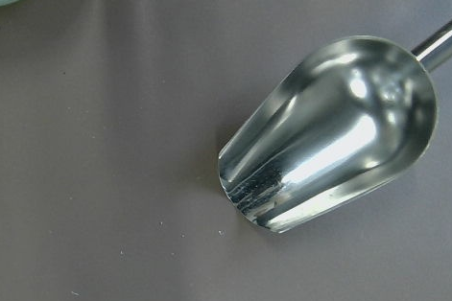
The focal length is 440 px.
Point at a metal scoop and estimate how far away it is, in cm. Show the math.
Position in the image: (347, 121)
Endpoints: (331, 43), (397, 176)
Size in the image = sqrt((397 - 331)**2 + (176 - 43)**2) = 148 px
Actual size ~ 9.9 cm
Depth = focal length * actual size / size in the image = 440 * 9.9 / 148 = 29.4 cm
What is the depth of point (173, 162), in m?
0.331
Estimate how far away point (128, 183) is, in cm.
33.3
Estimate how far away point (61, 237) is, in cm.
33.6
